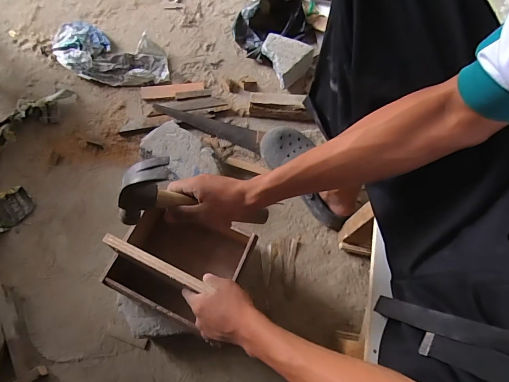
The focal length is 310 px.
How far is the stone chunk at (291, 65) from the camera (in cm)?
88.0
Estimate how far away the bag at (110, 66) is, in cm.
92.1
